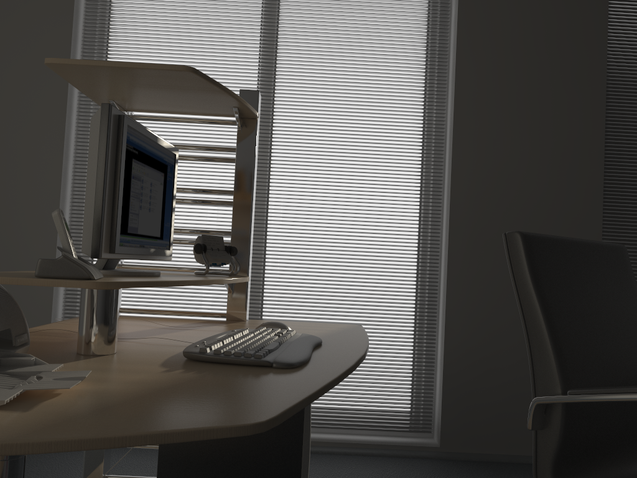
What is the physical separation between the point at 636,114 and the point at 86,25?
302 cm

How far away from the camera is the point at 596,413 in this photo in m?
1.20

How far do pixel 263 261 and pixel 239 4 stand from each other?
1392 mm

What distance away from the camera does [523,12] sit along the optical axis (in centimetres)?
291

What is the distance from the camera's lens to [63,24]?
286 cm

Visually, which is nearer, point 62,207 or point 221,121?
point 221,121

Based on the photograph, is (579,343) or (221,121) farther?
(221,121)

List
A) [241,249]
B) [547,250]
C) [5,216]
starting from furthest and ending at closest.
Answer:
1. [5,216]
2. [241,249]
3. [547,250]

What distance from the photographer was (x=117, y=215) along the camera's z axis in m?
1.37

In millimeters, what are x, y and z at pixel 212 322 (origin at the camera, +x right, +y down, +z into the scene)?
(-358, 282, 1860)

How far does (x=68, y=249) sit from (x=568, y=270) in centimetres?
114

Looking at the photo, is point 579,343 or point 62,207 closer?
point 579,343

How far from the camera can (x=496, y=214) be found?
9.38 ft

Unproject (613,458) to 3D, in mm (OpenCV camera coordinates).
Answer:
(684, 509, 1280)

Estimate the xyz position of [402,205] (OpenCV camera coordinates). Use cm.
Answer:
(46, -18, 304)

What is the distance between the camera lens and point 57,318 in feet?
9.39

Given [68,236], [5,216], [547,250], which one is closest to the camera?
[68,236]

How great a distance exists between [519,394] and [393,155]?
1394mm

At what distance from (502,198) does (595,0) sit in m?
1.17

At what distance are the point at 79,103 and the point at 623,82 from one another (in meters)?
2.91

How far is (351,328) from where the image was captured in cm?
189

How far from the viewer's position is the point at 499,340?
9.28ft

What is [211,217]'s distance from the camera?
289cm
